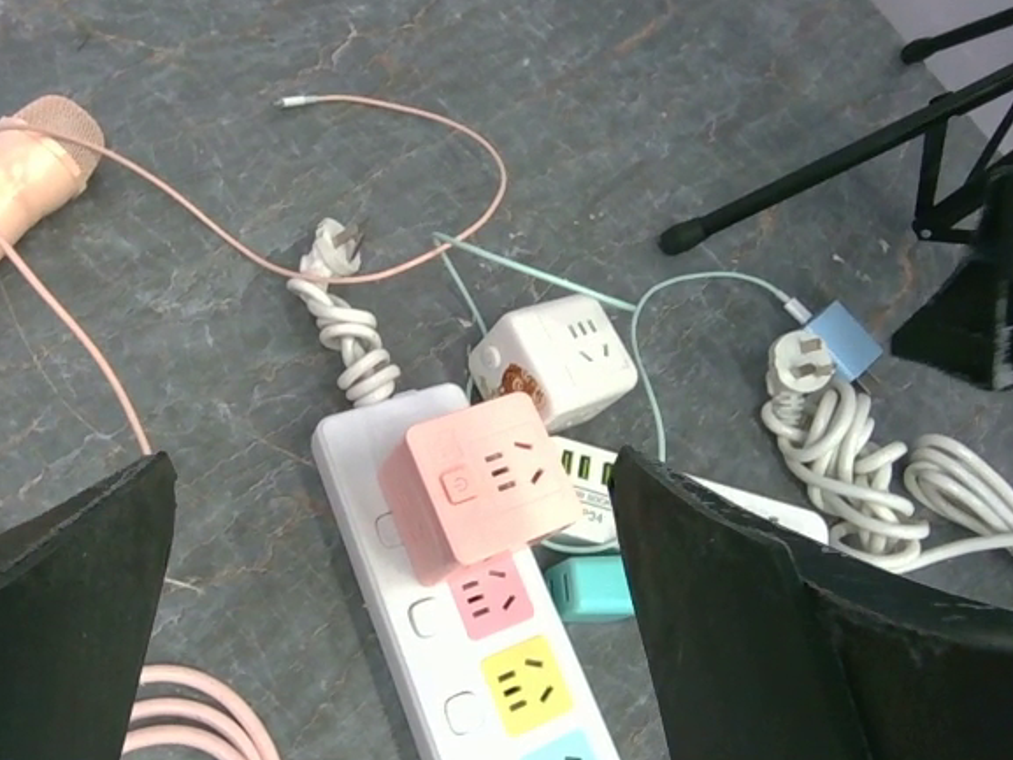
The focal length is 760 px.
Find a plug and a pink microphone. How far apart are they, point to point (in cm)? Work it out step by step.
Plug: pixel (804, 367), depth ≈ 42.2 cm
Pink microphone: pixel (34, 172), depth ≈ 36.9 cm
Offset in the image plane ≈ 41.5 cm
Depth offset = 42.2 − 36.9 = 5.3 cm
Total distance = √(offset in the image plane² + depth offset²) = √(41.5² + 5.3²) = 41.8 cm
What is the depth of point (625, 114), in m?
0.537
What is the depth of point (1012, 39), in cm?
62.2
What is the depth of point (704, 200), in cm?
52.0
